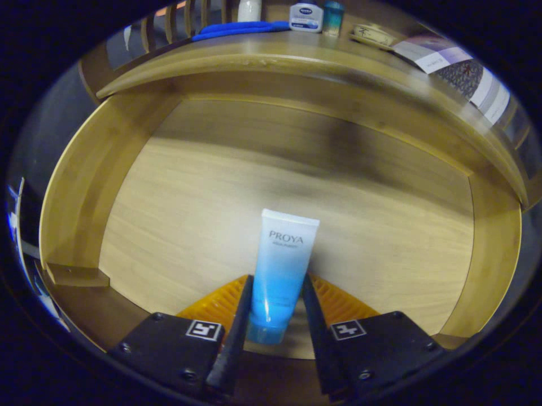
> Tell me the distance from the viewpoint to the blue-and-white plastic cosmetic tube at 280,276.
The blue-and-white plastic cosmetic tube at 280,276 is at a depth of 11.3 cm.
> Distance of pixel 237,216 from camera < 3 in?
Nope.
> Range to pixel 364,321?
The distance from the camera to pixel 364,321 is 6.3 cm.
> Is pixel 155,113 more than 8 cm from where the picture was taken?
Yep.
